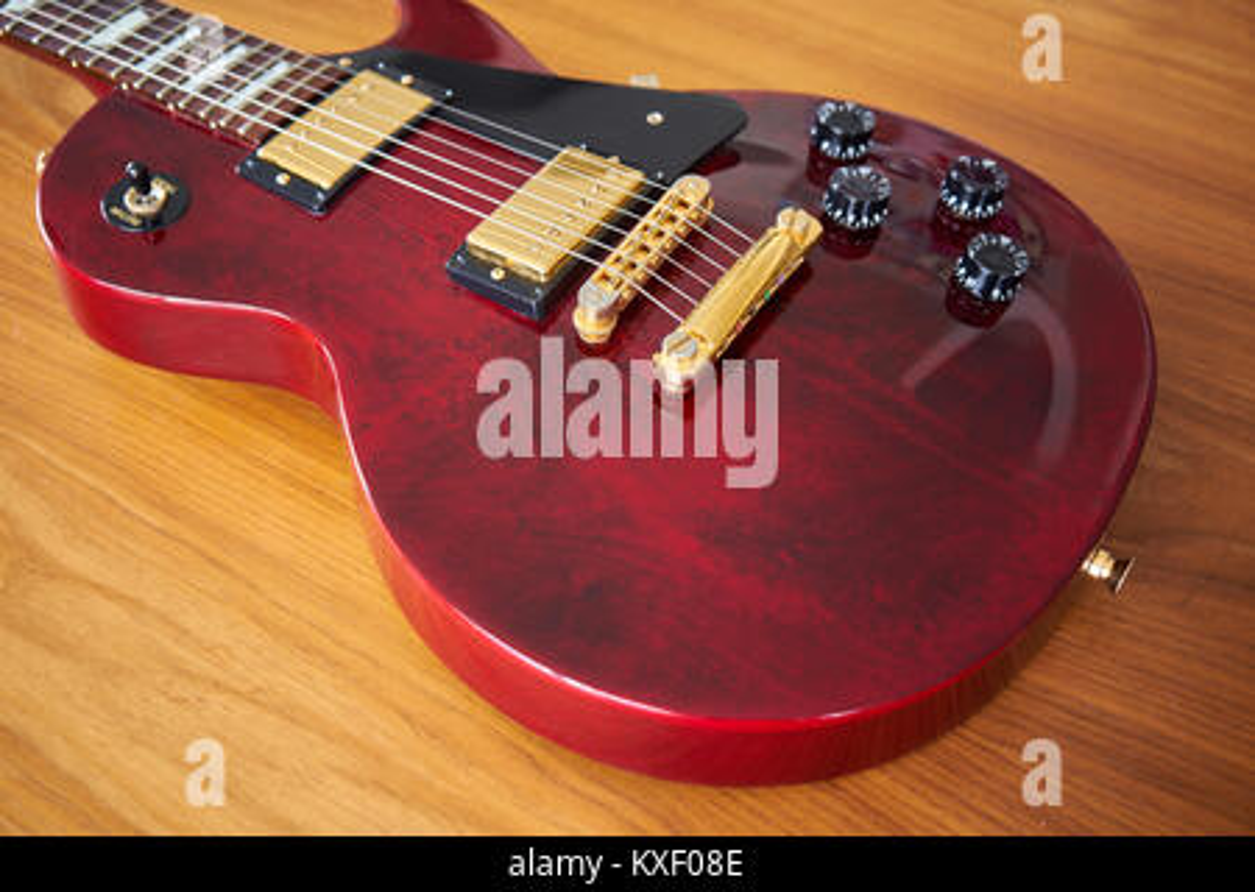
Q: Tell me the width of the black control knob at pixel [991, 268] in the real world. Answer in a sentence.
A: Measured across, the black control knob at pixel [991, 268] comes to 28 millimetres.
Q: Could you work out the distance between the black control knob at pixel [991, 268] and the gold hardware at pixel [734, 299]? Answer in a sentence.
A: Taking depth into account, the black control knob at pixel [991, 268] and the gold hardware at pixel [734, 299] are 97 millimetres apart.
Q: What's the range from the camera to the black control knob at pixel [991, 268]? Answer in a sentence.
A: Looking through the camera, the black control knob at pixel [991, 268] is about 622 millimetres away.
Q: what depth is the gold hardware at pixel [734, 299] at
Answer in a sentence.
A: The distance from the camera to the gold hardware at pixel [734, 299] is 617 millimetres.
